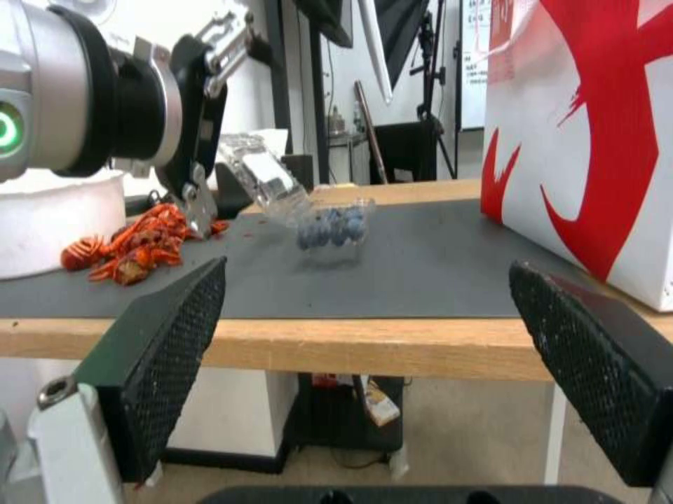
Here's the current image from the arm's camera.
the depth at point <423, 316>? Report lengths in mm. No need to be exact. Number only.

270

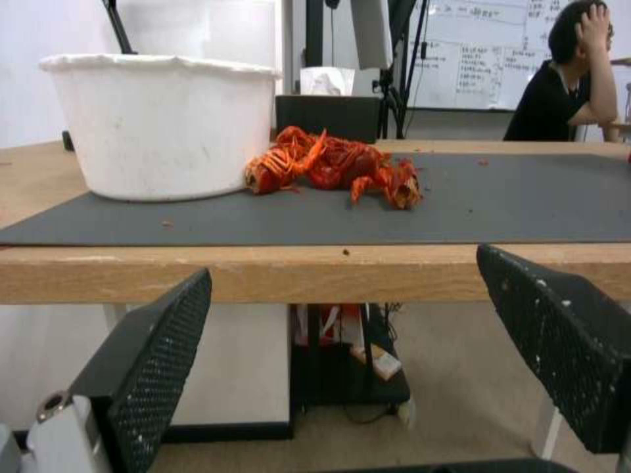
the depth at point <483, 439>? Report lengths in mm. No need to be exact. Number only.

1106

